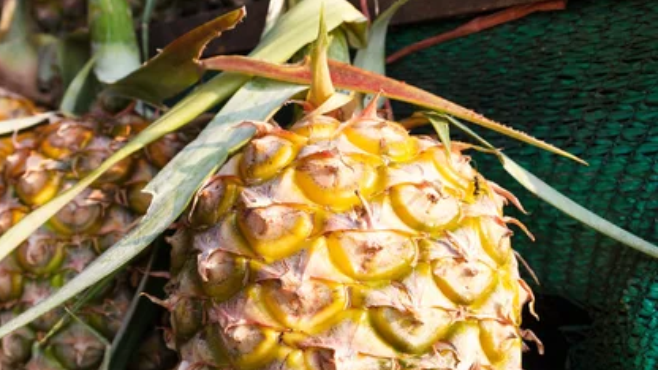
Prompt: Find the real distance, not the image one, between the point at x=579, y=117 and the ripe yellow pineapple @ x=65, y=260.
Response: 8.4 inches

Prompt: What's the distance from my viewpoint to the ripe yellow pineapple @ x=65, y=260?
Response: 20.1 inches

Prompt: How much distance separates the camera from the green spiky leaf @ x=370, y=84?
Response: 17.7 inches

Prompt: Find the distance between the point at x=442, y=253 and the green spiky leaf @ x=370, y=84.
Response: 2.9 inches

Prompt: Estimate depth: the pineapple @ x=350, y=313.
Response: 16.0 inches

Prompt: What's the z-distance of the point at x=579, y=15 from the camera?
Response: 18.6 inches

